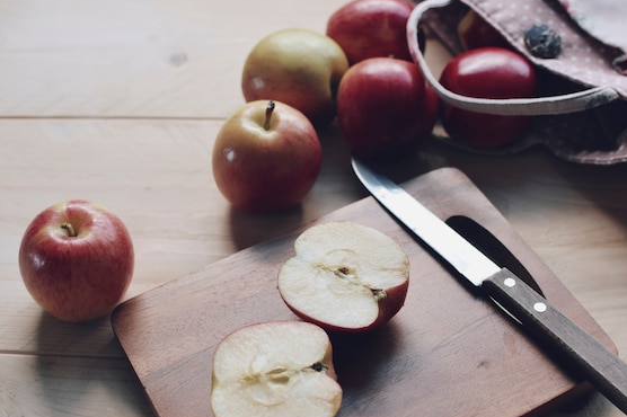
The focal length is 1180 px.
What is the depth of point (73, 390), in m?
0.668
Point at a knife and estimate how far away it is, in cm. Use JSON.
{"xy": [520, 302], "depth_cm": 66.5}
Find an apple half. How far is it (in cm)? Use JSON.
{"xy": [345, 276], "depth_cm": 66.0}
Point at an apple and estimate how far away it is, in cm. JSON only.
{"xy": [274, 382], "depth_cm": 60.8}
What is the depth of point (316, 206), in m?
0.775
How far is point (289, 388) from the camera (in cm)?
60.6
